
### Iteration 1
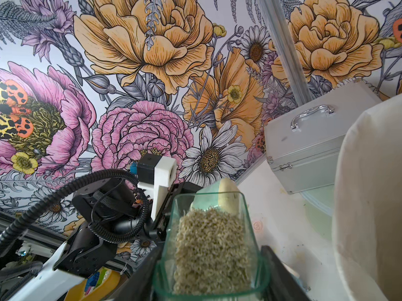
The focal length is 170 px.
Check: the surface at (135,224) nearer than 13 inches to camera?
yes

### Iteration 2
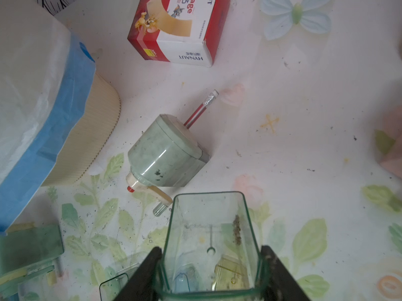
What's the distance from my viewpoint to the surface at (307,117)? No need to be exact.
8 inches
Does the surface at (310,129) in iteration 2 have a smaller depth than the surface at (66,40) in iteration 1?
yes
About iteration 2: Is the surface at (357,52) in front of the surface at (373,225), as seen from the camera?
no

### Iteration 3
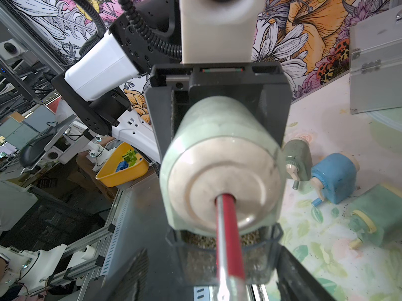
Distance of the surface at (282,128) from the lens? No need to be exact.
4 inches

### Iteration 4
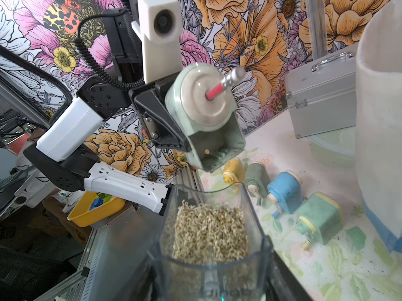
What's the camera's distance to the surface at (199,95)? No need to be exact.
6 inches
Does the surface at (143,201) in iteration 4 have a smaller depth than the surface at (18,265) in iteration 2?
no

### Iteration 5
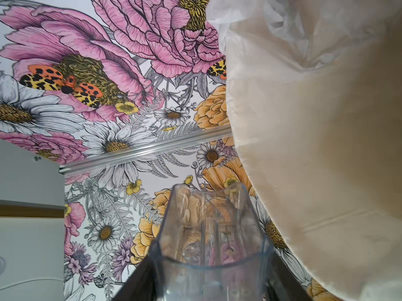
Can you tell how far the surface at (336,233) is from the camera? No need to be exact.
6 inches

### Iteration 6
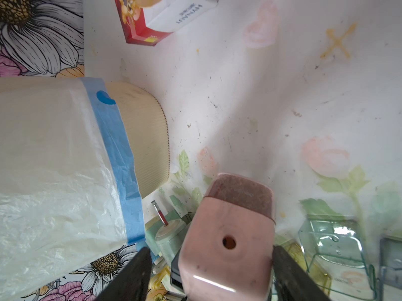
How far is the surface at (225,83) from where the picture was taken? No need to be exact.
8 inches
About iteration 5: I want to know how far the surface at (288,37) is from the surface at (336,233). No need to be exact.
8 inches
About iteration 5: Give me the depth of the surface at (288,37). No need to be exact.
8 inches
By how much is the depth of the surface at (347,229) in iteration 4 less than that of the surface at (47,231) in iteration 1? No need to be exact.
11 inches
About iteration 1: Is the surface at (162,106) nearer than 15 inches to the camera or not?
no
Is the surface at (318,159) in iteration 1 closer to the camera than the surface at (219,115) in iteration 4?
no
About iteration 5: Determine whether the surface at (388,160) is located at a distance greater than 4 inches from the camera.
yes
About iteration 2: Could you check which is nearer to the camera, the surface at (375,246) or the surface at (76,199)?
the surface at (375,246)
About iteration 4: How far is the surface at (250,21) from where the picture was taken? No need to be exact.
24 inches
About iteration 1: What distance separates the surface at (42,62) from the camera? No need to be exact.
18 inches
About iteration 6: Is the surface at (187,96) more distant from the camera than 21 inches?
no
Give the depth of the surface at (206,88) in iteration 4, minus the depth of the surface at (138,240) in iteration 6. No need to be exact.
-5 inches
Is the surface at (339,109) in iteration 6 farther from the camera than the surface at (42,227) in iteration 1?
no
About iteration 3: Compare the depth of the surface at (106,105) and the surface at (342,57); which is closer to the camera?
the surface at (106,105)
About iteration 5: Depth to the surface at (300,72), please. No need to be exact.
9 inches
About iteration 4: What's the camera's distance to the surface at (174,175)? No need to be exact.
32 inches
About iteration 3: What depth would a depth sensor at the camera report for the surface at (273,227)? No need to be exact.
3 inches
